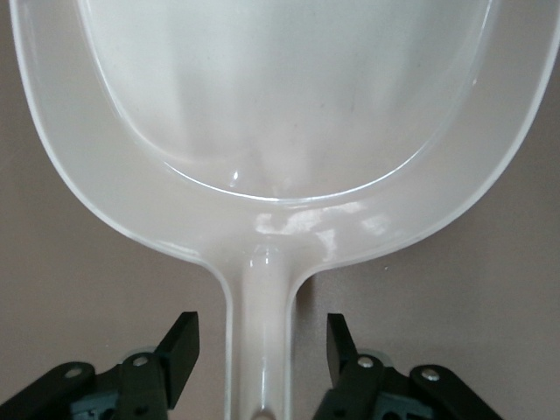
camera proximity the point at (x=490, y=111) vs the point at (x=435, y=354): The point at (x=490, y=111)
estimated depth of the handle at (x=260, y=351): 0.143 m
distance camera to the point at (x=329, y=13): 0.156 m
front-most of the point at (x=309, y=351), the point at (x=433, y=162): The point at (x=433, y=162)
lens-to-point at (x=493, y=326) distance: 0.209 m
